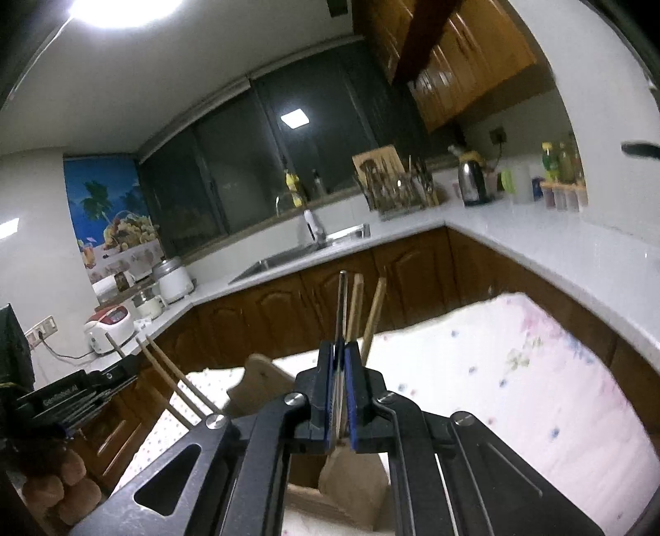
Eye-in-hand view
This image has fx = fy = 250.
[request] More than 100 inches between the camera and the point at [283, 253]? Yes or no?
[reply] no
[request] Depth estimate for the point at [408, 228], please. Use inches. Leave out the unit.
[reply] 43.6
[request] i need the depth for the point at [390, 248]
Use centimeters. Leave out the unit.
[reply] 112.8
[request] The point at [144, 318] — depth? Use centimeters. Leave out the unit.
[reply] 121.1
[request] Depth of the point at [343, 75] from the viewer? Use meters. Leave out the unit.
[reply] 1.422
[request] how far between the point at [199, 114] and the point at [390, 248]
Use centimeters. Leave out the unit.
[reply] 191.5
